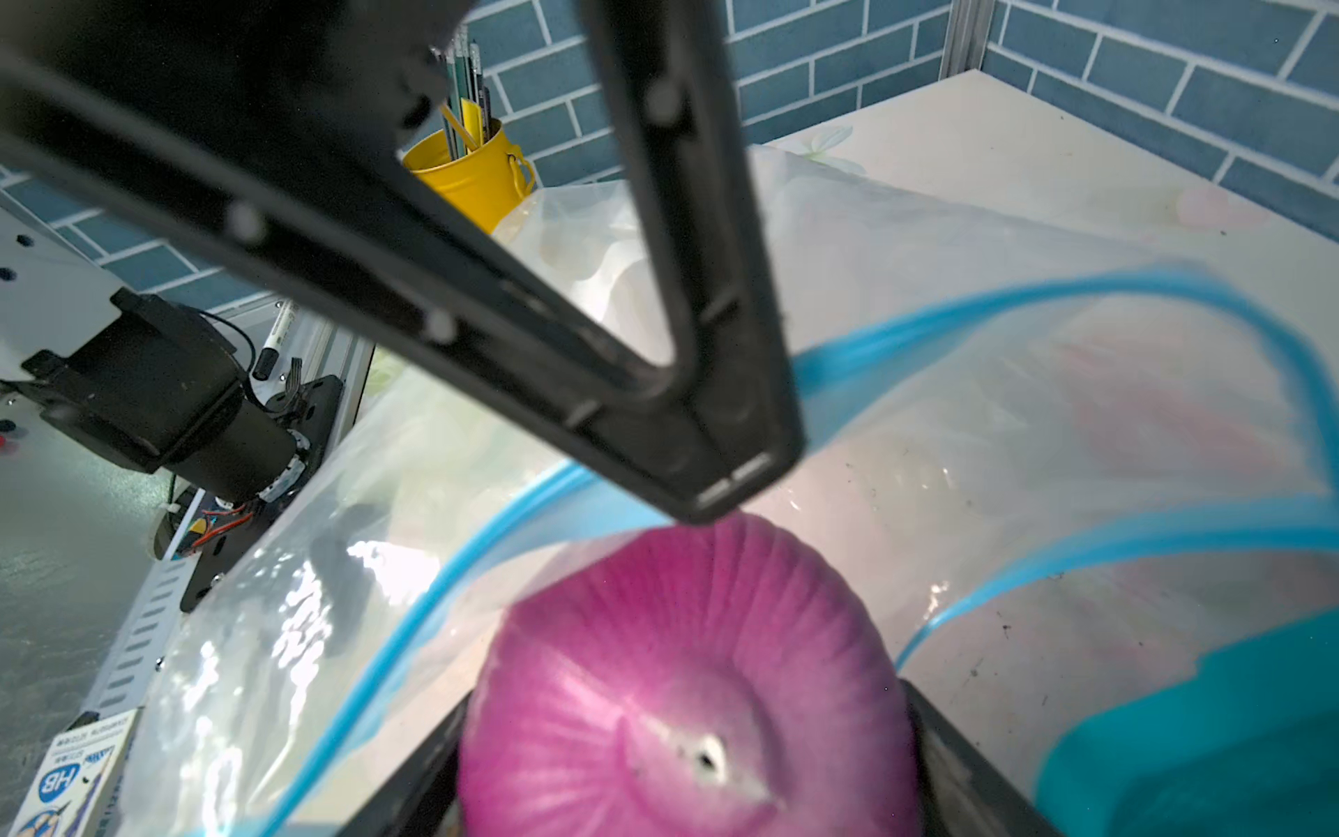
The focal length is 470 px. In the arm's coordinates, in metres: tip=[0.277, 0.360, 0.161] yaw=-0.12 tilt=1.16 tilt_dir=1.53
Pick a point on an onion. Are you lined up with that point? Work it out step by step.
Onion: at (685, 632)
Where the gripper would land, going straight down: (676, 708)
Gap right in the image ≈ 0.008 m
Gap up in the image ≈ 0.002 m
Image right, in the arm's axes = (cos(yaw), sin(yaw)) = (cos(-0.12), sin(-0.12)) = (0.993, -0.120)
Image up, in the arm's axes = (-sin(yaw), cos(yaw)) = (0.120, 0.993)
Move = gap right × image right + gap up × image up = 0.008 × (0.993, -0.120) + 0.002 × (0.120, 0.993) = (0.008, 0.001) m
New position = tip + move = (0.277, 0.360) + (0.008, 0.001) = (0.285, 0.361) m
Distance to move = √(0.008² + 0.001²) = 0.008 m
Lined up (within 0.02 m)? 0.008 < 0.02, so yes
